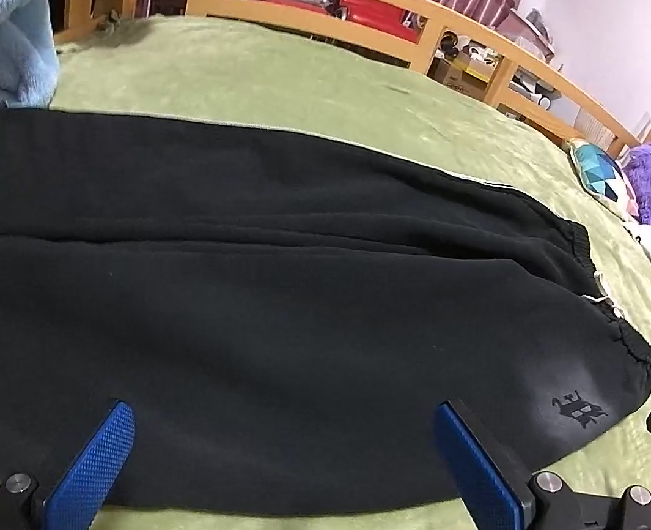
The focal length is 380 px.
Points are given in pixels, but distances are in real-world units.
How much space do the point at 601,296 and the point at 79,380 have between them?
652mm

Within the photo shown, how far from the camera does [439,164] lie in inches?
24.09

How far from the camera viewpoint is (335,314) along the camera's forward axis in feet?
0.909

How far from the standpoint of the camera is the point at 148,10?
4.337ft

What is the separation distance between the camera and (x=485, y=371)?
11.72 inches

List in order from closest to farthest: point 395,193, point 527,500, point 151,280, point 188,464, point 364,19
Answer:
1. point 527,500
2. point 188,464
3. point 151,280
4. point 395,193
5. point 364,19

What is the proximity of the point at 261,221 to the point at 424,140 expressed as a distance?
0.477 m

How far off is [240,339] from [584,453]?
1.189 feet

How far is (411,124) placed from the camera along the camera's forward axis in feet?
2.299

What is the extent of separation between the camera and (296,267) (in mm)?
286

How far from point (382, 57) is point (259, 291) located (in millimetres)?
1000

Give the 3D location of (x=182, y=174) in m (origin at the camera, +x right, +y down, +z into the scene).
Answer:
(-0.145, -0.096, 0.361)

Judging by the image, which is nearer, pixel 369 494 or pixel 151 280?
pixel 369 494

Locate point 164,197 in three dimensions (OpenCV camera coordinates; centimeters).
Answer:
(-15.0, -6.6, 32.9)

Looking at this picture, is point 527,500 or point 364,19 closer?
point 527,500

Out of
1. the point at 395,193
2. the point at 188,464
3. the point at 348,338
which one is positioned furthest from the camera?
the point at 395,193

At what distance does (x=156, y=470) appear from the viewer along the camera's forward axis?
6.67 inches

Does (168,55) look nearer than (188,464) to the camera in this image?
No

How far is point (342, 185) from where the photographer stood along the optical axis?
43.2cm

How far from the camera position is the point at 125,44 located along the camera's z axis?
0.657 metres

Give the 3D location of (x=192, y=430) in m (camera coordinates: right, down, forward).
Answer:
(-0.076, 0.096, 0.194)

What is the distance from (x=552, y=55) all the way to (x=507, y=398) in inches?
93.71

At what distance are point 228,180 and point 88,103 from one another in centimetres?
30.0
